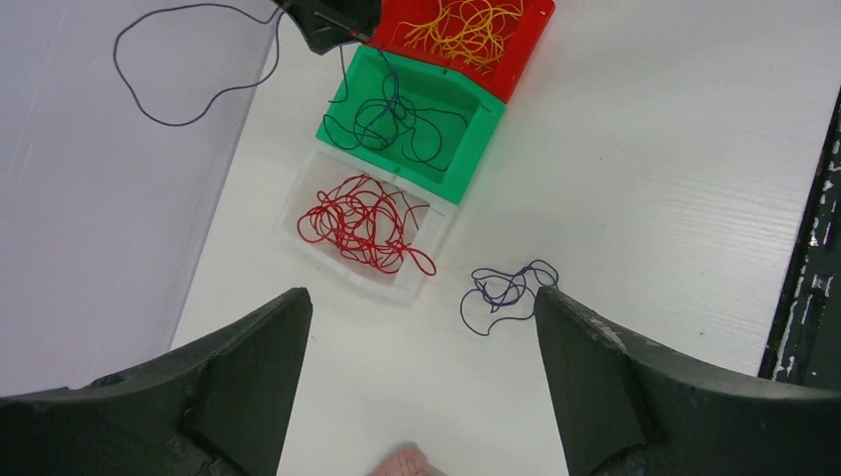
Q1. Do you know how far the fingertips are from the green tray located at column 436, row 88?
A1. About 0.377 meters.

